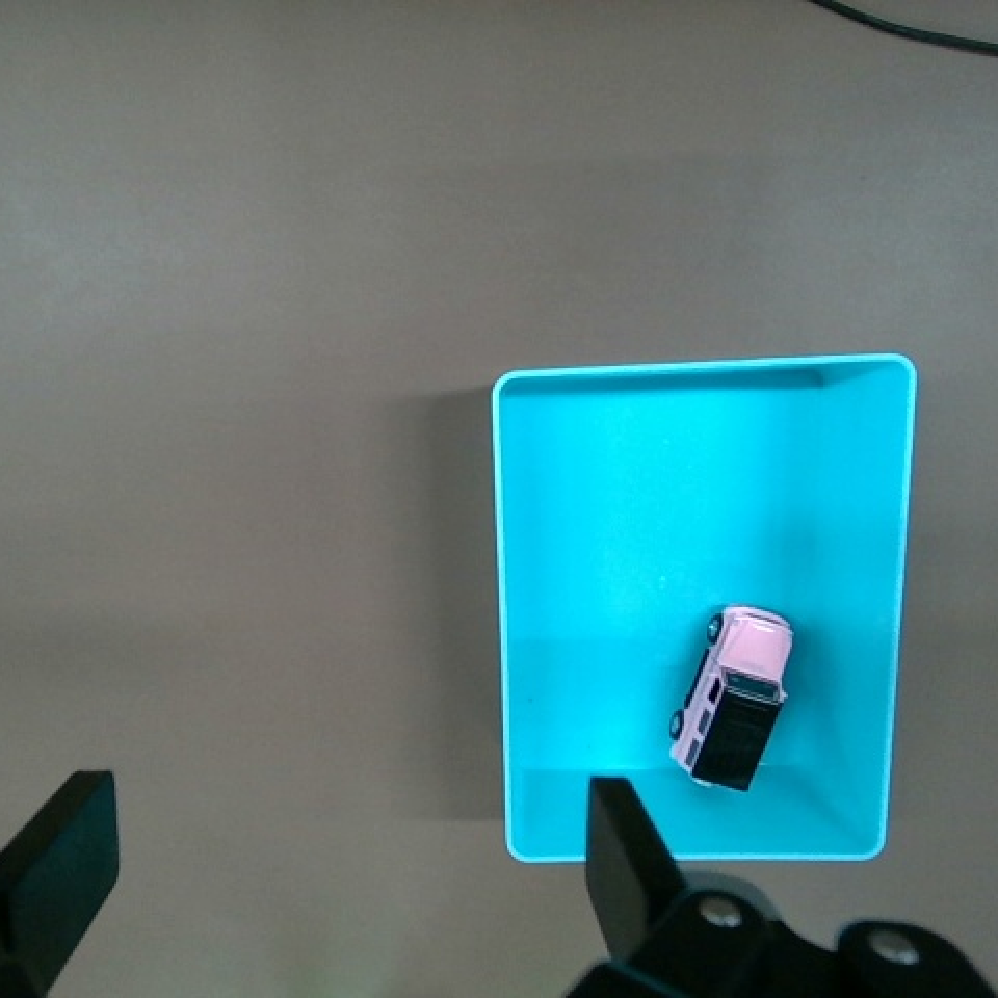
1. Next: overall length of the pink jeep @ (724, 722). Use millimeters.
125 millimeters
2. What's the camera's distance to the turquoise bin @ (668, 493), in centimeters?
56.9 centimeters
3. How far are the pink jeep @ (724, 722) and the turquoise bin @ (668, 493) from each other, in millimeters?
161 millimeters
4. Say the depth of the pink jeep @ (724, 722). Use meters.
0.544 meters
